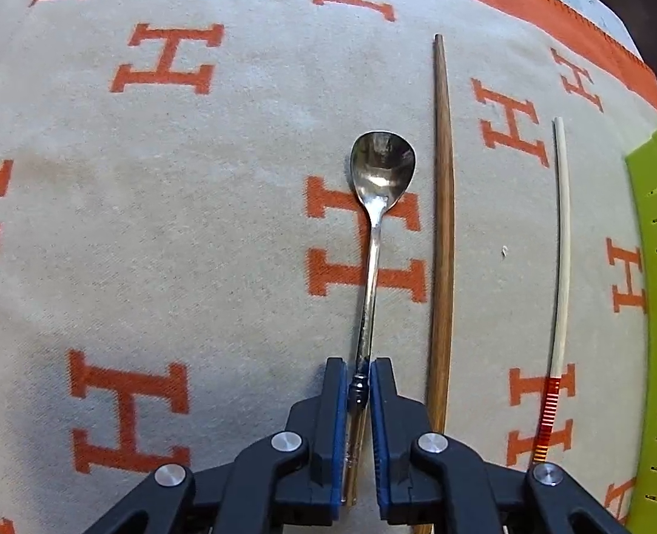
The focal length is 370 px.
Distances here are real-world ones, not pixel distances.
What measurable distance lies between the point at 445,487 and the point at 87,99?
183mm

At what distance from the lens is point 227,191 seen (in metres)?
0.13

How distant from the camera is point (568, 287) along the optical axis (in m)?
0.15

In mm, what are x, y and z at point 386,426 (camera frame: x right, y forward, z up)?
(14, 84, -39)

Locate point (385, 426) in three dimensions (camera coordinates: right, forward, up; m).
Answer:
(0.014, 0.084, -0.039)

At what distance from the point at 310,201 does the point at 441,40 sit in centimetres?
12.6

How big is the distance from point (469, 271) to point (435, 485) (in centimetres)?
9.8

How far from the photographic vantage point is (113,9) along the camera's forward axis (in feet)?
0.44

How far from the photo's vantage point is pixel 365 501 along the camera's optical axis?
119mm

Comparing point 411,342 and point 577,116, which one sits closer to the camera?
point 411,342

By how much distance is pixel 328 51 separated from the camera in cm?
15.4

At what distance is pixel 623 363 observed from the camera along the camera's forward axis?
0.16 metres

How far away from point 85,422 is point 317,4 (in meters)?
0.21

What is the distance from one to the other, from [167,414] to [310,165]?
0.10 m

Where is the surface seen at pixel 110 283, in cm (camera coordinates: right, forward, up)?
(-7.7, 11.5, -0.5)

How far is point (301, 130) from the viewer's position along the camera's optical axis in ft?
0.47

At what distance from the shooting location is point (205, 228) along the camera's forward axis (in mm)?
126

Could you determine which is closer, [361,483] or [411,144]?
[361,483]

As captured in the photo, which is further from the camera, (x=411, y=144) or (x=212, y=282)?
(x=411, y=144)

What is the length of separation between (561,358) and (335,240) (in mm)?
117

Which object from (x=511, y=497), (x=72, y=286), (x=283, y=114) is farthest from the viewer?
(x=283, y=114)

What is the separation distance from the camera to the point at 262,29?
0.15 meters

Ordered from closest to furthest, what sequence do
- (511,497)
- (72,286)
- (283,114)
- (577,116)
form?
1. (511,497)
2. (72,286)
3. (283,114)
4. (577,116)
